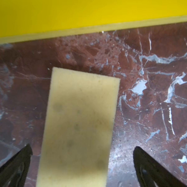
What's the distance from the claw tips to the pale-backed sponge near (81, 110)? 1.4 inches
